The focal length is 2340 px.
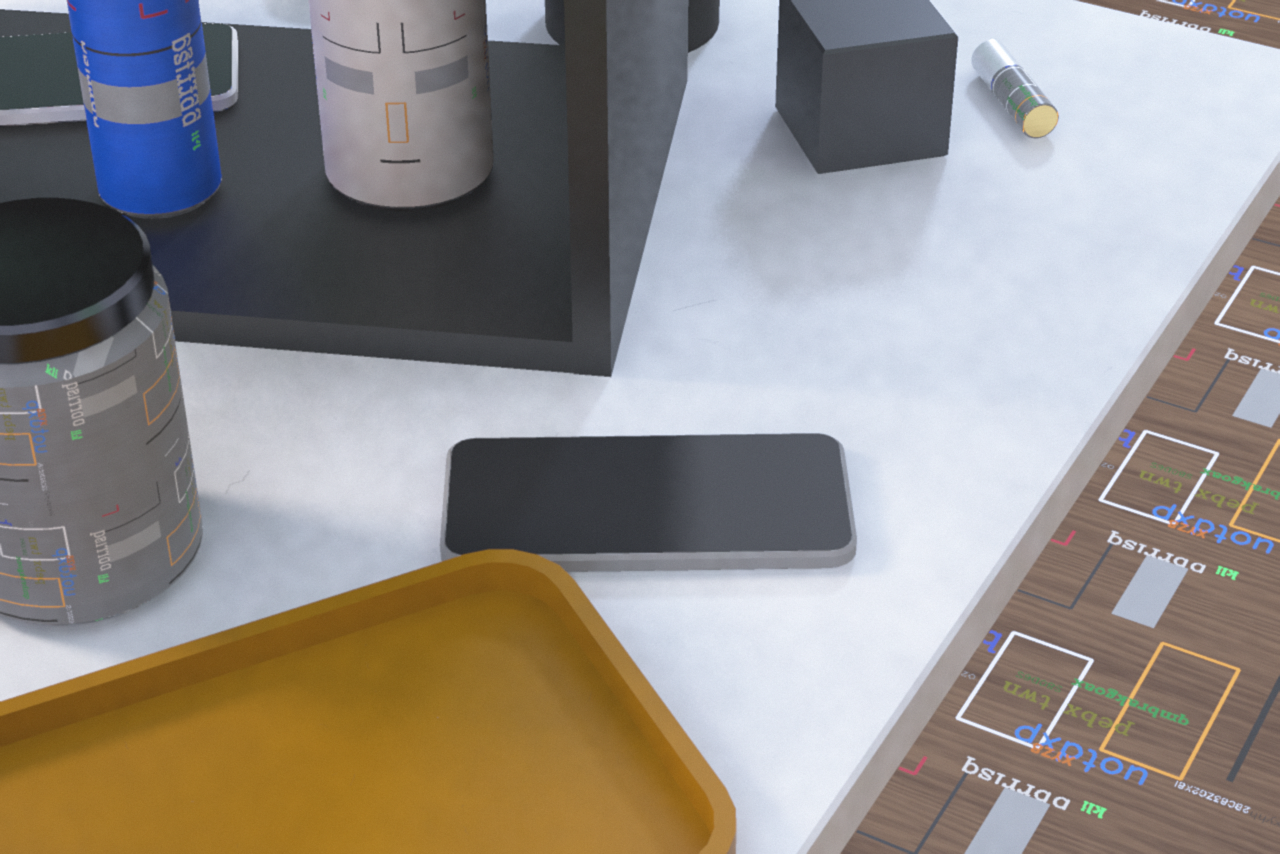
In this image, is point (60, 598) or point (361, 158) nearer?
point (60, 598)

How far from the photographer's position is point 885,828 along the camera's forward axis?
1.962 metres

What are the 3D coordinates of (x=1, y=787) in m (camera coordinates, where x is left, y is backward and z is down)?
(0.206, -0.755, 0.116)

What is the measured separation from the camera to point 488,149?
3.340ft

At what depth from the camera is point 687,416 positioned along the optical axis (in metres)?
0.917

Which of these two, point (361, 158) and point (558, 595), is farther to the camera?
point (361, 158)

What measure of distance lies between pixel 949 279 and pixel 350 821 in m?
0.385

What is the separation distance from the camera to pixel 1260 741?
6.700 feet

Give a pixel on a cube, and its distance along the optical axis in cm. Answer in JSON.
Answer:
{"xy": [865, 80], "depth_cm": 103.8}

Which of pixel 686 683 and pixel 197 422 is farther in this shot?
pixel 197 422

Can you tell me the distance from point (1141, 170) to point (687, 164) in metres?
0.206

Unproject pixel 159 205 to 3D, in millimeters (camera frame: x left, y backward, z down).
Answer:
(205, -997, -94)

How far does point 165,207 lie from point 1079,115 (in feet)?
1.399

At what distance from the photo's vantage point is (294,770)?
0.761 metres

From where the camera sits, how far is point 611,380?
937mm

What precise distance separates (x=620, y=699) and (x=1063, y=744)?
1.324m

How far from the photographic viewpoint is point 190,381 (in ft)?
3.075

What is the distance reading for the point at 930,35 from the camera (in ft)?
3.395

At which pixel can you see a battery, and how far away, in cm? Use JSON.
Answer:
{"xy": [1015, 89], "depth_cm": 109.1}
